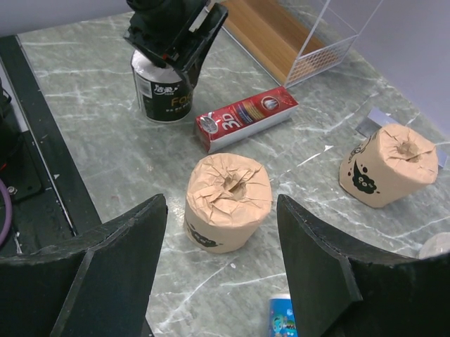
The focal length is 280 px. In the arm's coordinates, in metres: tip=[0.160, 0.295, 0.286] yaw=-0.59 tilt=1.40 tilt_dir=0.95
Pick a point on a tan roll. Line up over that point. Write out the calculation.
Tan roll: at (228, 198)
Going straight down, the gripper lands at: (197, 277)
Error right in the image ≈ 0.027 m
Error up in the image ≈ 0.072 m
Image right, in the arm's axes = (cos(yaw), sin(yaw)) = (cos(-0.59), sin(-0.59)) = (0.831, -0.556)
Image up, in the arm's axes = (-sin(yaw), cos(yaw)) = (0.556, 0.831)
Move = error right · image right + error up · image up = 0.027 · (0.831, -0.556) + 0.072 · (0.556, 0.831) = (0.062, 0.045) m
Goal = tip + move = (0.160, 0.295) + (0.062, 0.045) = (0.222, 0.340) m
Length of the move = √(0.062² + 0.045²) = 0.077 m
Already lined up (within 0.02 m)? 0.077 ≥ 0.02, so no
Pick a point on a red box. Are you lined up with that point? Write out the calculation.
Red box: at (222, 126)
Going straight down, the gripper lands at: (197, 277)
Error right in the image ≈ 0.025 m
Error up in the image ≈ 0.237 m
Image right, in the arm's axes = (cos(yaw), sin(yaw)) = (cos(-0.59), sin(-0.59)) = (0.831, -0.556)
Image up, in the arm's axes = (-sin(yaw), cos(yaw)) = (0.556, 0.831)
Move = error right · image right + error up · image up = 0.025 · (0.831, -0.556) + 0.237 · (0.556, 0.831) = (0.153, 0.183) m
Goal = tip + move = (0.160, 0.295) + (0.153, 0.183) = (0.313, 0.478) m
Length of the move = √(0.153² + 0.183²) = 0.239 m
Lined up (within 0.02 m)? 0.239 ≥ 0.02, so no
